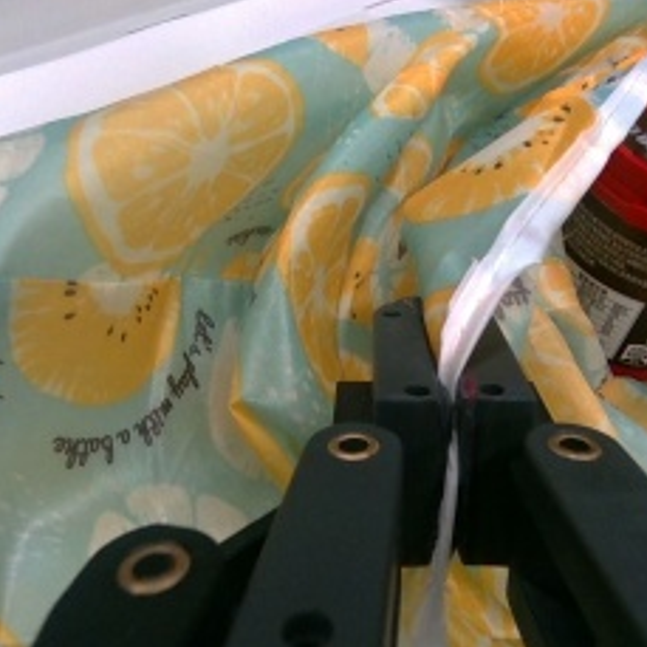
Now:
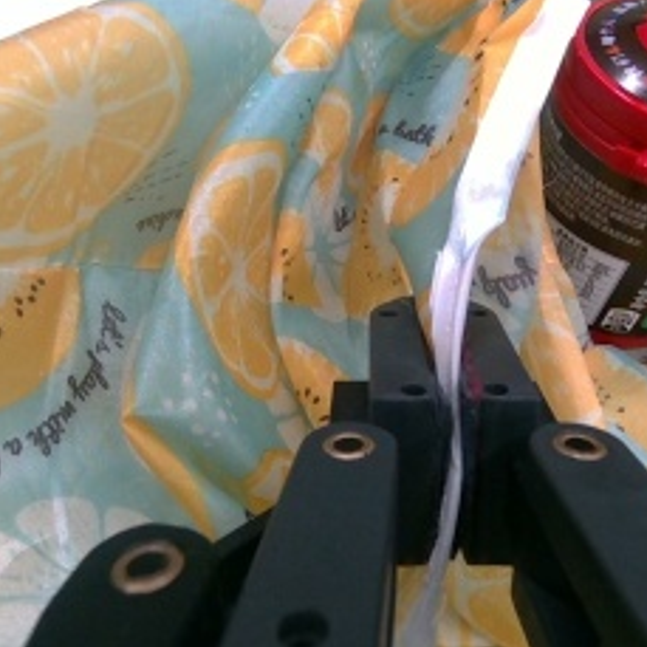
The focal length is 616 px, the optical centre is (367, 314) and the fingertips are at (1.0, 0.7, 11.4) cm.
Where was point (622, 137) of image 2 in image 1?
[636, 195]
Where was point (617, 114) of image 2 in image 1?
[630, 176]
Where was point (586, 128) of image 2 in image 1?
[604, 187]
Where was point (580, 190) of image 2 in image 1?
[599, 240]
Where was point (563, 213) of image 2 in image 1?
[584, 259]
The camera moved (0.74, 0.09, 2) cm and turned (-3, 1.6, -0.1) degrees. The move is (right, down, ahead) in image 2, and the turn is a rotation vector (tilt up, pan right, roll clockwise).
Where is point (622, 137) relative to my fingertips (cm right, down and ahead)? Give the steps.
In image 1: (636, 195)
Lens distortion: small
Corrected for the turn = (636, 195) rotated by (3, -1.6, 0.1) degrees = (619, 163)
Parallax in y = 163 - 137 = 26 px
Pixels from centre = 163 - 314 = -151 px
Depth = (focal length * move down - pixels from centre * move ahead) / parallax = (616 * 0.09 - (-151) * 2) / 26 = (55.44 - (-302)) / 26 = 357.44 / 26 = 13.7 cm
Right of the camera = (x - centre x) * depth / focal length = (622 - 367) * 13.7 / 616 = 5.7 cm
Down from the camera = (y - centre y) * depth / focal length = (137 - 314) * 13.7 / 616 = -3.9 cm
Offset = (right, down, depth) - fingertips = (5.7, -3.9, 13.7) - (1.0, 0.7, 11.4) = (4.7, -4.6, 2.3) cm
Between the fingers? no
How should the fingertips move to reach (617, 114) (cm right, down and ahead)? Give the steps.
In image 1: (630, 176)
Lens distortion: small
Corrected for the turn = (630, 176) rotated by (3, -1.6, 0.1) degrees = (613, 144)
Parallax in y = 144 - 114 = 30 px
Pixels from centre = 144 - 314 = -170 px
Depth = (focal length * move down - pixels from centre * move ahead) / parallax = (616 * 0.09 - (-170) * 2) / 30 = (55.44 - (-340)) / 30 = 395.44 / 30 = 13.2 cm
Right of the camera = (x - centre x) * depth / focal length = (617 - 367) * 13.2 / 616 = 5.4 cm
Down from the camera = (y - centre y) * depth / focal length = (114 - 314) * 13.2 / 616 = -4.3 cm
Offset = (right, down, depth) - fingertips = (5.4, -4.3, 13.2) - (1.0, 0.7, 11.4) = (4.4, -5.0, 1.8) cm
Between the fingers? no
